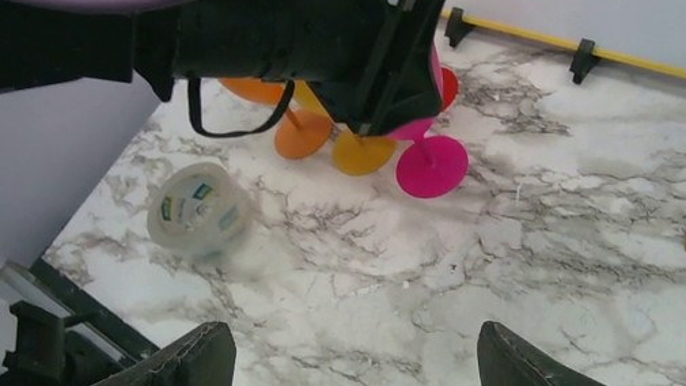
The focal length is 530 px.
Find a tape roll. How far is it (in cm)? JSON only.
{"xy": [184, 216], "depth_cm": 62.1}
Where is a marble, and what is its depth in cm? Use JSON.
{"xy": [359, 290], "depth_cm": 51.1}
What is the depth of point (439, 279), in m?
0.49
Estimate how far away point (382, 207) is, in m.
0.54
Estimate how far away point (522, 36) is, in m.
0.55
